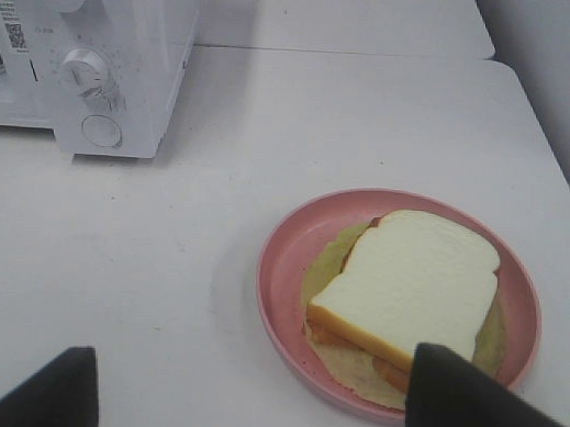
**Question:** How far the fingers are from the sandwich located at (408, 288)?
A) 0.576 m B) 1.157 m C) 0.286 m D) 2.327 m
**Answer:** C

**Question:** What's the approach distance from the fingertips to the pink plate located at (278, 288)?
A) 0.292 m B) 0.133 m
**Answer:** A

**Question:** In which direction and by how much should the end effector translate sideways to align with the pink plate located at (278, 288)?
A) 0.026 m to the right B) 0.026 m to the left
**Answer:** A

